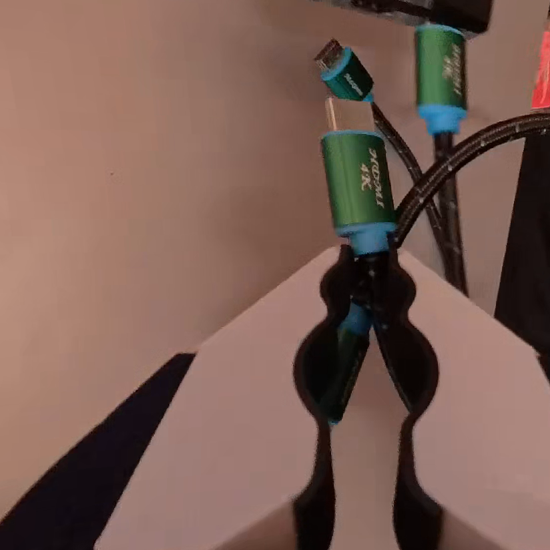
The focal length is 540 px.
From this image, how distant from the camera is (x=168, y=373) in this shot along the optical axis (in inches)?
3.77

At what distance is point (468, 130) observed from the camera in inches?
13.28

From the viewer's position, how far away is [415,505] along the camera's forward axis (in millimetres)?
67

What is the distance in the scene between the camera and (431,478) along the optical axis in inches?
2.73

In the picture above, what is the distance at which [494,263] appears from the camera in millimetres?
361
